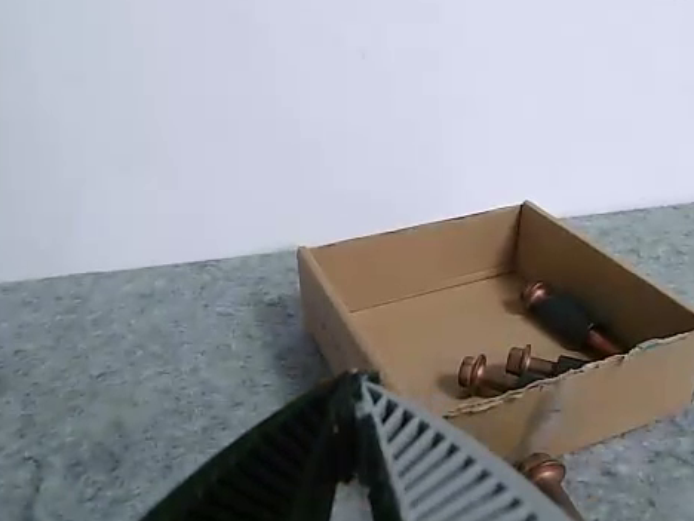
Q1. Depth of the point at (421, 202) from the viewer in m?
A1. 0.489 metres, roughly.

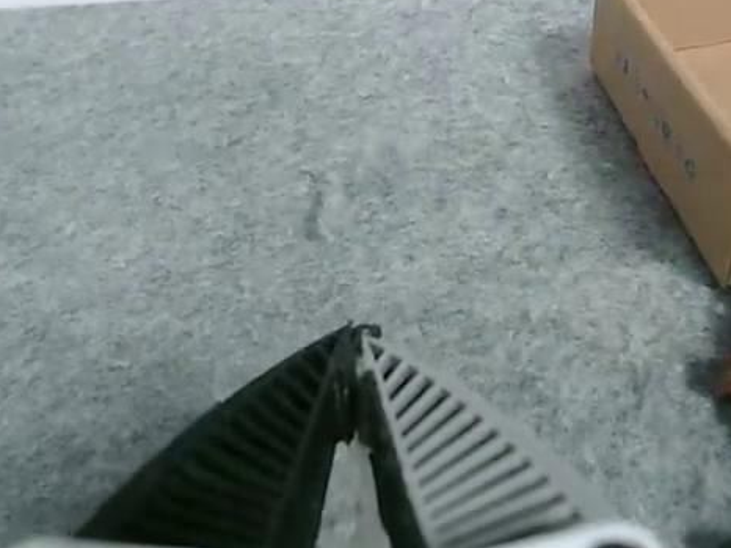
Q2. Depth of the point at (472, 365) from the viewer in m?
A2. 0.240 metres, roughly.

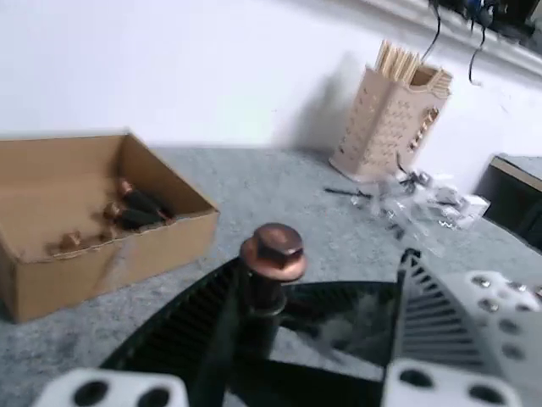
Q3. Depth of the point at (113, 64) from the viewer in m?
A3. 0.419 metres, roughly.

